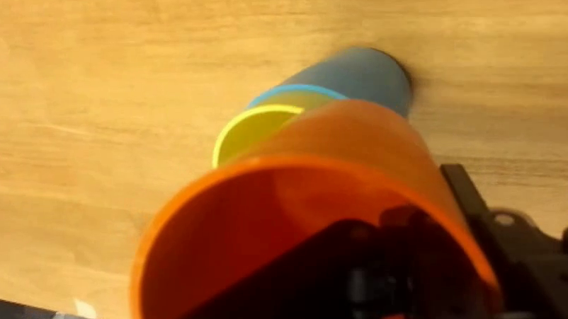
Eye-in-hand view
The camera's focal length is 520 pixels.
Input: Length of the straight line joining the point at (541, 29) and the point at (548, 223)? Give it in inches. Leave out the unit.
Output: 4.6
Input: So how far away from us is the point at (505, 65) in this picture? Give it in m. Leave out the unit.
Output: 0.254
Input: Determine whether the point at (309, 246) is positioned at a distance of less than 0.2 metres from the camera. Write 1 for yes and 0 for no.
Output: 1
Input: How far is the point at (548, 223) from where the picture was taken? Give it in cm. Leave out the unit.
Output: 28.9
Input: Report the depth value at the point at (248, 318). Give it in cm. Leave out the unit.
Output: 9.5
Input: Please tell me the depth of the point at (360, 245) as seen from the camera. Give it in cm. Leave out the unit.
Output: 11.5
